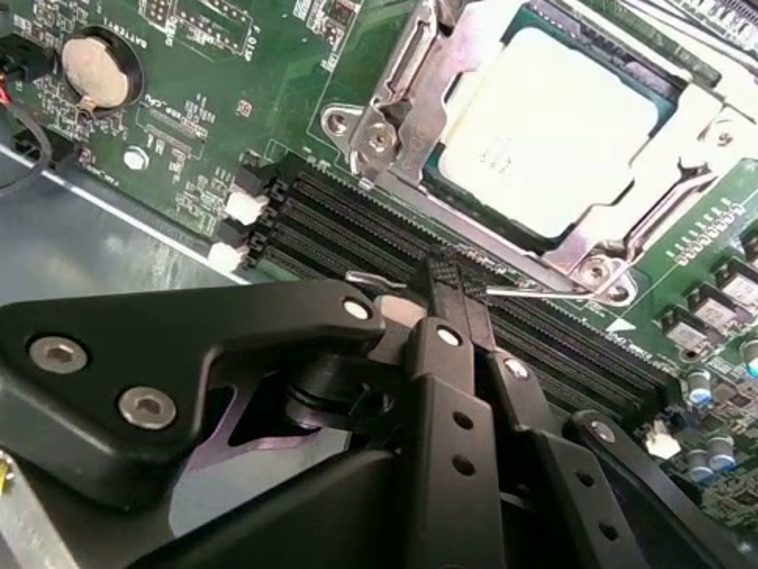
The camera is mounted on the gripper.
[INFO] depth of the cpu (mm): 147
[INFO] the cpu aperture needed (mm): 44
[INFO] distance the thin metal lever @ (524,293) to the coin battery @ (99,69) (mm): 136
